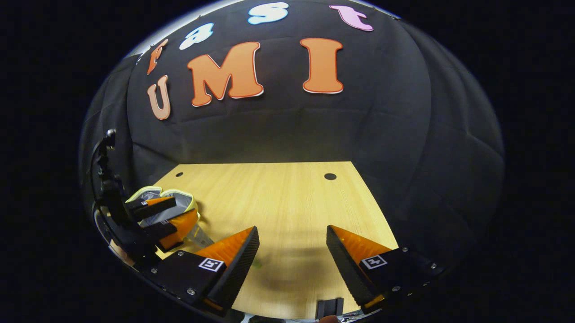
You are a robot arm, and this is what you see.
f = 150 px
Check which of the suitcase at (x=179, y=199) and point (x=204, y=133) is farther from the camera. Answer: point (x=204, y=133)
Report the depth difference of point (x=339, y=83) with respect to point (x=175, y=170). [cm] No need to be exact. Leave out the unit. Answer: -29
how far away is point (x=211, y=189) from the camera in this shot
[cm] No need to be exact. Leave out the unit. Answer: 55
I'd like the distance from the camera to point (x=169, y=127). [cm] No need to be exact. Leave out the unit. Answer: 62
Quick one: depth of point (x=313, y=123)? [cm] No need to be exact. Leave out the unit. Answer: 60
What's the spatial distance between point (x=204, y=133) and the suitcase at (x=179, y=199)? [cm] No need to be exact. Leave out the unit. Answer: 40
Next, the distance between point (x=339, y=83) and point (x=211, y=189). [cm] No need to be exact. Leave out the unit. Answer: 73
